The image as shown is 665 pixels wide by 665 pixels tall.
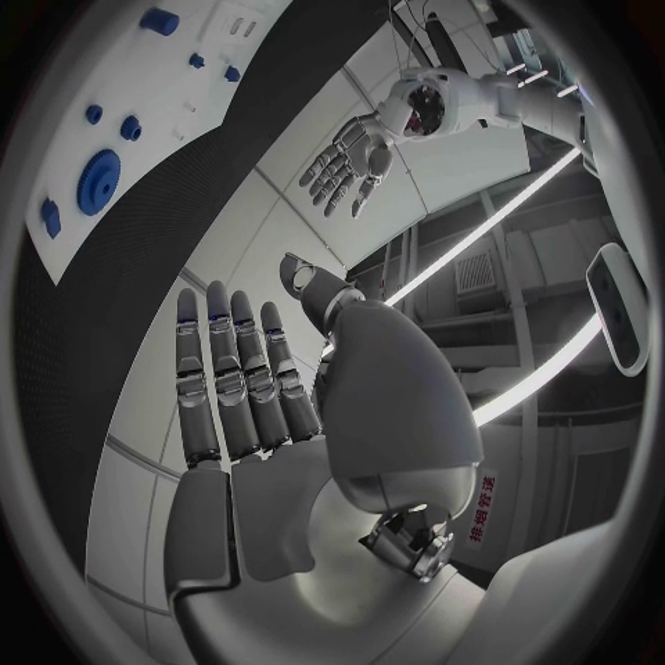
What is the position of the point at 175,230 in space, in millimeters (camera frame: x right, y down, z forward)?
(-447, -239, 407)

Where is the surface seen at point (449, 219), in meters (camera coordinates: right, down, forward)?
(1.962, -1.450, 2.411)

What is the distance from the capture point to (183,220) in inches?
16.87

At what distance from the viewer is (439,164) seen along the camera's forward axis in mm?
1078

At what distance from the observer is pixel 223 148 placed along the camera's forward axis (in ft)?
1.248

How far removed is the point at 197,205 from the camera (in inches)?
18.49

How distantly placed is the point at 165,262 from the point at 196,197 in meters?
0.196

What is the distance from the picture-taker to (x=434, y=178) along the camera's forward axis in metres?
1.149

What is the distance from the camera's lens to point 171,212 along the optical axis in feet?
1.060

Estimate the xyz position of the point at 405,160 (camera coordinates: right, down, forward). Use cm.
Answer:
(58.5, -103.7, 110.2)

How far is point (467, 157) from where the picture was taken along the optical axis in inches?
38.65

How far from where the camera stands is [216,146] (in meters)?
0.335

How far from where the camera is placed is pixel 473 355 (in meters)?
1.832
